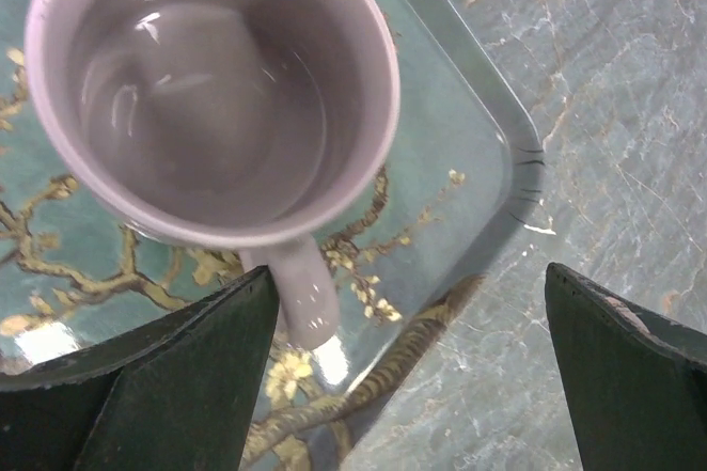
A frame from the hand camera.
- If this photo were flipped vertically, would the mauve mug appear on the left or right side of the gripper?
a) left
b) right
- a) left
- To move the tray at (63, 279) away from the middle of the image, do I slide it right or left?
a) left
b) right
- a) left
